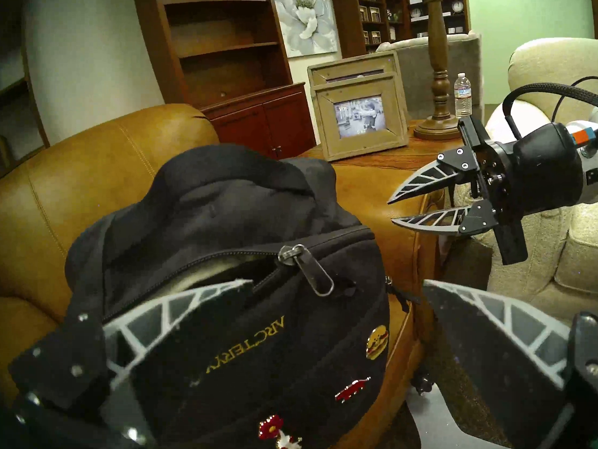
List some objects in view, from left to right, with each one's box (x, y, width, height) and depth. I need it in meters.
wooden picture frame: [308, 51, 100, 110], 0.870 m
red enamel pin: [335, 377, 36, 26], 0.188 m
beige armchair: [377, 32, 107, 89], 1.506 m
clear plastic water bottle: [454, 73, 18, 45], 0.917 m

